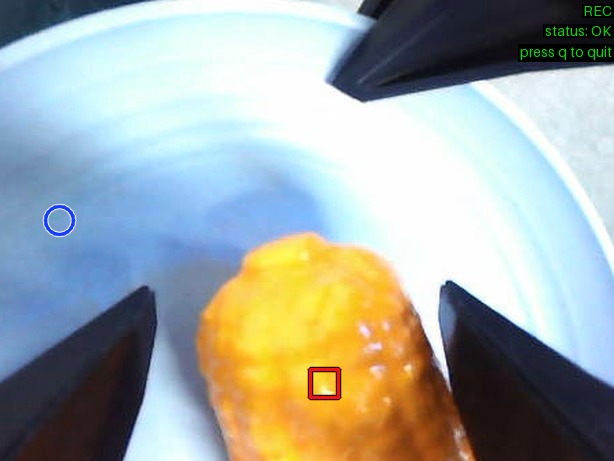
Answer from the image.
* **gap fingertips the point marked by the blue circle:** 67 mm.
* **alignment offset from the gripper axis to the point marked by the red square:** Right 3 mm, down 2 mm.
